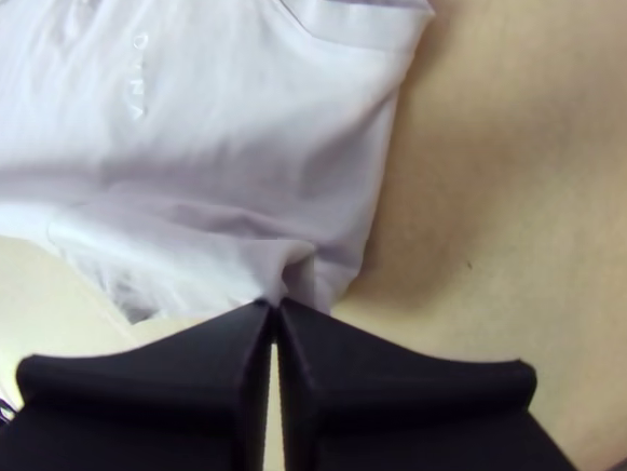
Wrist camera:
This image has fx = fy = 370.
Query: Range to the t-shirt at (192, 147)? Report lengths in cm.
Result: Roughly 18.4 centimeters.
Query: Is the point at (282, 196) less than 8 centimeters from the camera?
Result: no
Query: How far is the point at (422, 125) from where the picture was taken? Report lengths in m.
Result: Roughly 0.163 meters from the viewpoint.
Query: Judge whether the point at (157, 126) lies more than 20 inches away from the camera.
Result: no
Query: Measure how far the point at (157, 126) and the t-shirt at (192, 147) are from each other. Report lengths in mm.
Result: It's about 27 millimeters.
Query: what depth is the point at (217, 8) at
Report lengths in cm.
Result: About 16.4 centimeters from the camera.
